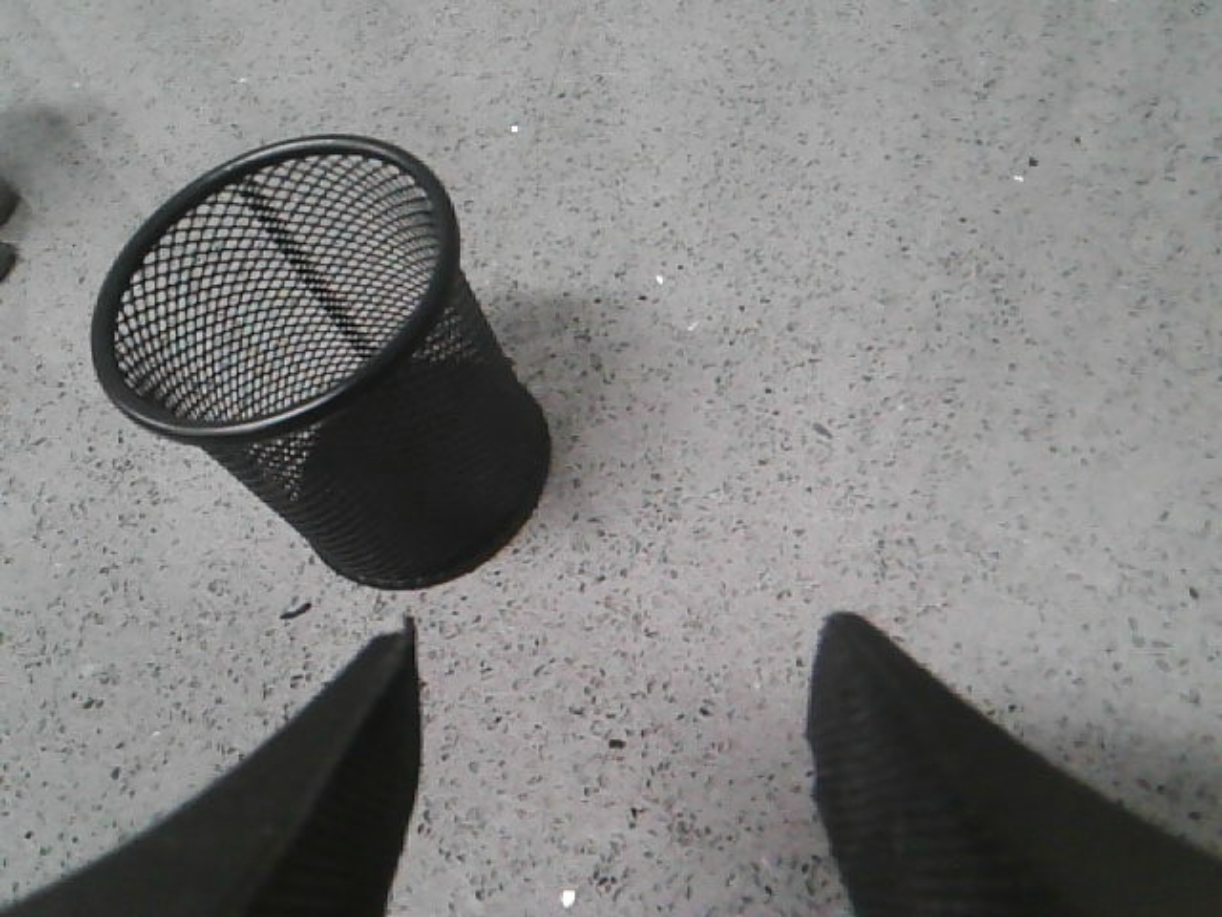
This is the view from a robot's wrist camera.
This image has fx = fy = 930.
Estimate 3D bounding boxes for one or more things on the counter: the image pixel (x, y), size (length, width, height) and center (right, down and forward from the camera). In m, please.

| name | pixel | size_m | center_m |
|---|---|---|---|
| black object | [304, 316] | [0.086, 0.084, 0.095] | [-0.068, -0.020, 0.259] |

